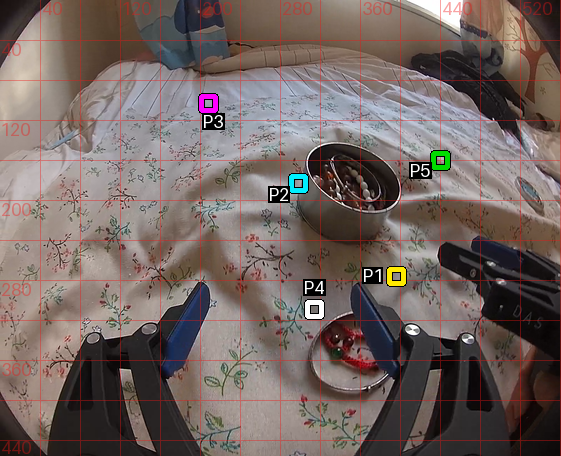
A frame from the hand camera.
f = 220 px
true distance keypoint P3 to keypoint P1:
54.0 cm
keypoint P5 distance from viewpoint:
23.9 cm
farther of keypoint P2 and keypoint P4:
keypoint P2
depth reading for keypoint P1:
16.3 cm
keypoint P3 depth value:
45.9 cm
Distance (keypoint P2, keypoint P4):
14.4 cm
